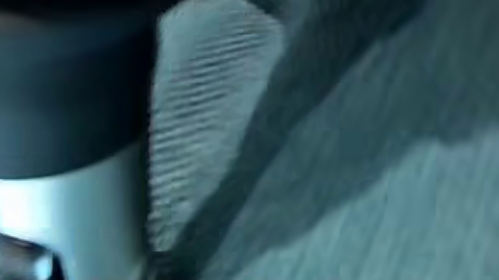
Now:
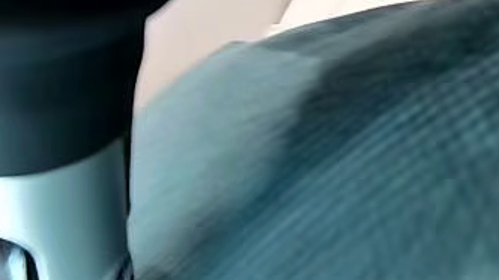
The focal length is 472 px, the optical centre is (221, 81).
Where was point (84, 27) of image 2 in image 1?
on the gripper
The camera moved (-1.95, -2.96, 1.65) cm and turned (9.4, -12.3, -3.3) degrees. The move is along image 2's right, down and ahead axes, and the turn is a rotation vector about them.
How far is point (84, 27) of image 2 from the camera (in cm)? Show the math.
Same point in image 1: it moves with the camera, so can't triangulate
Estimated depth ~ 4.9 cm
